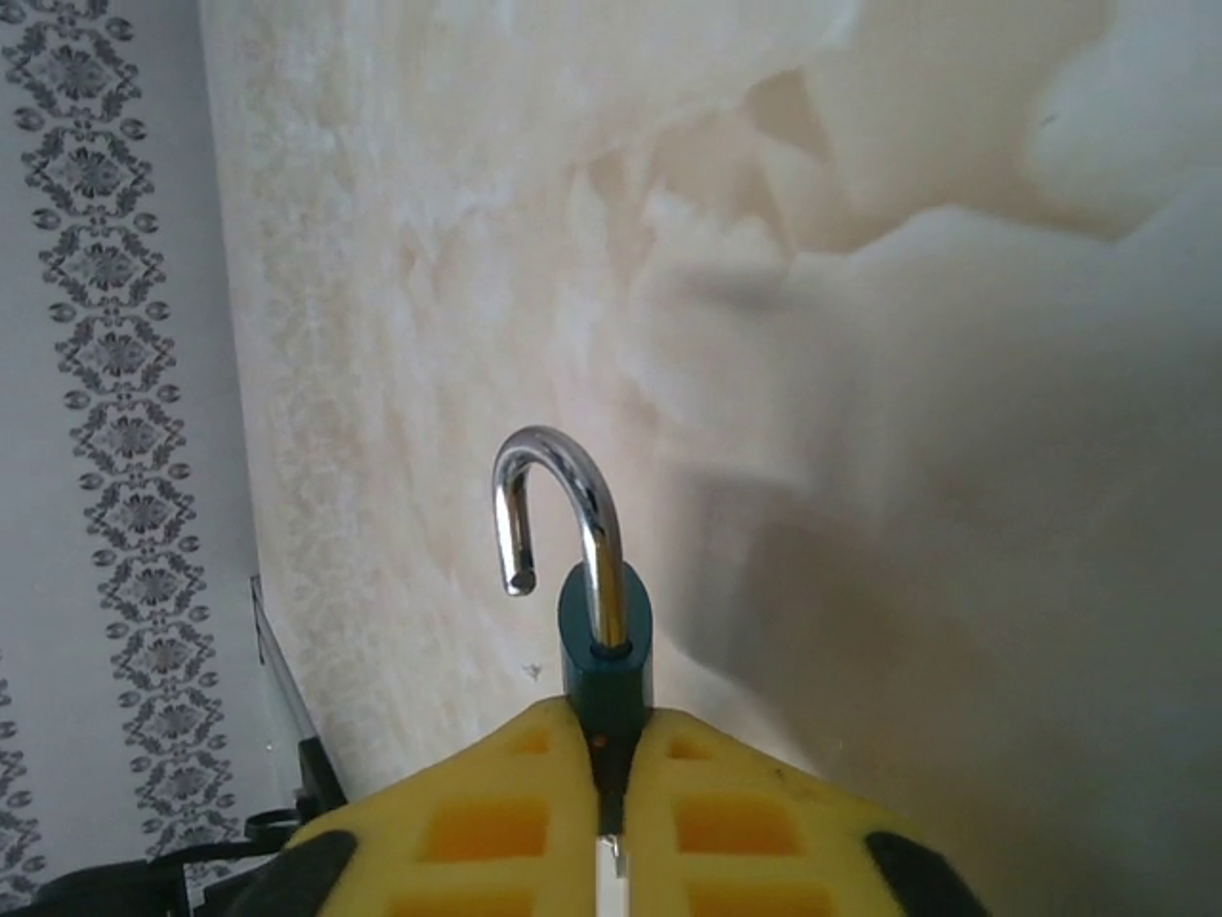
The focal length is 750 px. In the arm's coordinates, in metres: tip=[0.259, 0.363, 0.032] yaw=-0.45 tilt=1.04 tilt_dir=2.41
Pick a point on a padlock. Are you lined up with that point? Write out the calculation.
Padlock: at (604, 660)
Spot straight below the gripper: (741, 705)
Gap right in the picture ≈ 0.003 m
Gap up in the picture ≈ 0.015 m
Picture right, in the arm's axes = (cos(yaw), sin(yaw)) = (cos(-0.45), sin(-0.45)) = (0.900, -0.435)
Picture up, in the arm's axes = (-sin(yaw), cos(yaw)) = (0.435, 0.900)
Move = gap right × picture right + gap up × picture up = 0.003 × (0.900, -0.435) + 0.015 × (0.435, 0.900) = (0.009, 0.012) m
New position = tip + move = (0.259, 0.363) + (0.009, 0.012) = (0.268, 0.375) m
Distance to move = √(0.009² + 0.012²) = 0.015 m
Lined up (within 0.02 m)? 0.015 < 0.02, so yes
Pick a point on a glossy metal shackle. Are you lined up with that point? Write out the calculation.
Glossy metal shackle: at (604, 553)
Spot straight below the gripper: (741, 705)
Gap right in the picture ≈ 0.003 m
Gap up in the picture ≈ 0.028 m
Picture right, in the arm's axes = (cos(yaw), sin(yaw)) = (cos(-0.45), sin(-0.45)) = (0.900, -0.435)
Picture up, in the arm's axes = (-sin(yaw), cos(yaw)) = (0.435, 0.900)
Move = gap right × picture right + gap up × picture up = 0.003 × (0.900, -0.435) + 0.028 × (0.435, 0.900) = (0.015, 0.024) m
New position = tip + move = (0.259, 0.363) + (0.015, 0.024) = (0.274, 0.387) m
Distance to move = √(0.015² + 0.024²) = 0.028 m
Lined up (within 0.02 m)? 0.028 ≥ 0.02, so no
